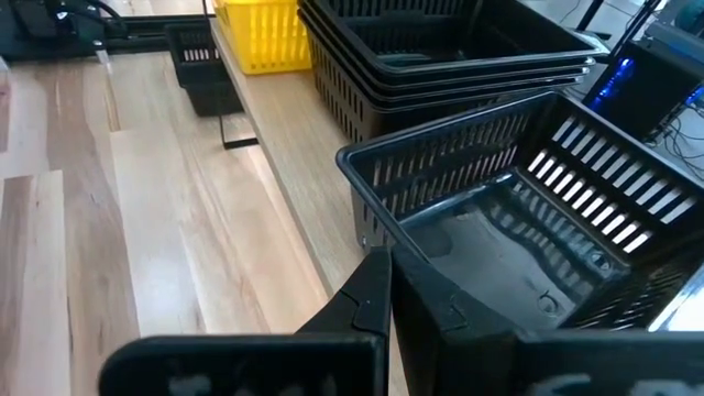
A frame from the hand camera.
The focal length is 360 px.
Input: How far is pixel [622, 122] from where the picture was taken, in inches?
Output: Approx. 95.0 inches
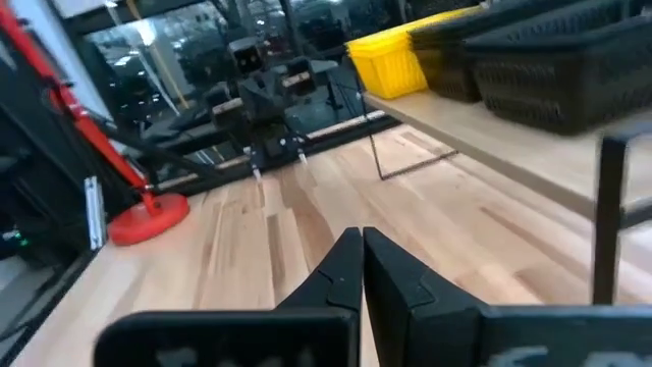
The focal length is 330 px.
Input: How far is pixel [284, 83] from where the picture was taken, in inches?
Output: Approx. 21.5 inches
